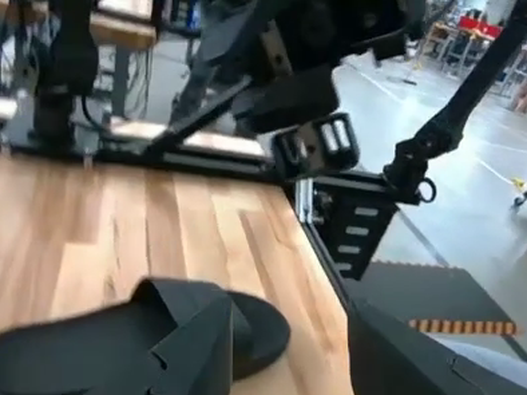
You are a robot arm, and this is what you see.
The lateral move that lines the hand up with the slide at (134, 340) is 4.5 in to the left.
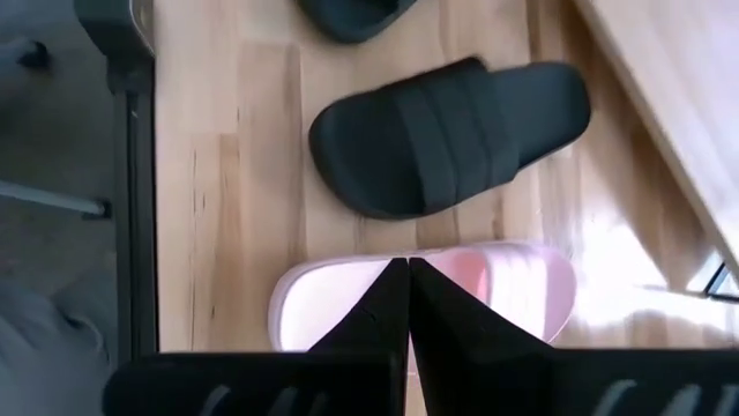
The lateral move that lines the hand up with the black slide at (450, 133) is 1.5 in to the right.
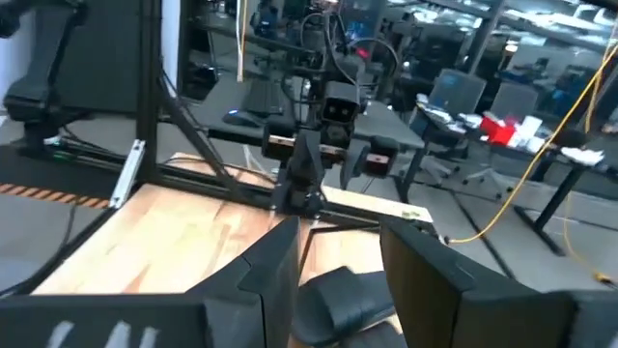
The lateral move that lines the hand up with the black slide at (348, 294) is 1.4 in to the right.
